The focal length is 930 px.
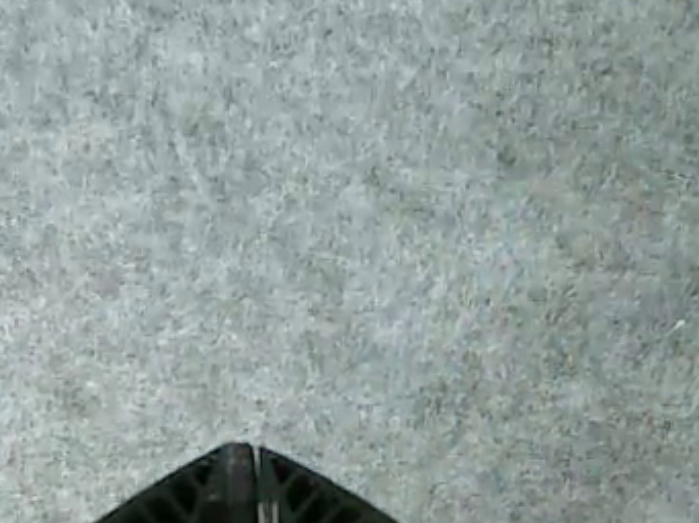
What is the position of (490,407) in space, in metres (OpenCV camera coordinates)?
(0.039, 0.040, 0.257)

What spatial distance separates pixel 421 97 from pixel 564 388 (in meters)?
0.088

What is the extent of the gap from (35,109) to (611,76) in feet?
0.485

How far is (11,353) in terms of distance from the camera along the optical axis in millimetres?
240

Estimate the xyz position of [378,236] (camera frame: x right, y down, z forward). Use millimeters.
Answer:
(8, -6, 248)

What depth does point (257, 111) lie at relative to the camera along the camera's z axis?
0.241m

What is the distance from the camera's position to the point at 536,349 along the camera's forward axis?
0.256 meters

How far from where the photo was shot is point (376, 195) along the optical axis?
0.247 m

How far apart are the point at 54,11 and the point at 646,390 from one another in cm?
18.5

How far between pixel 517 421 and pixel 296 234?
80 mm

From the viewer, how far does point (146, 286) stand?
0.794 ft

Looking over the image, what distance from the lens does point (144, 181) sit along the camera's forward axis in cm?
23.9

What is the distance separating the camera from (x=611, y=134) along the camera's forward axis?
25.2 cm

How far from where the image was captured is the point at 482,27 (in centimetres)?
24.5

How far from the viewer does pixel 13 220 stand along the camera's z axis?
0.236m

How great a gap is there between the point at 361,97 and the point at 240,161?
0.115 feet

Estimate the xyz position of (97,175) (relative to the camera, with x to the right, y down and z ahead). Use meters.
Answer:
(-0.065, -0.022, 0.237)

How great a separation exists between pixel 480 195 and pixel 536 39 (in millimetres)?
42
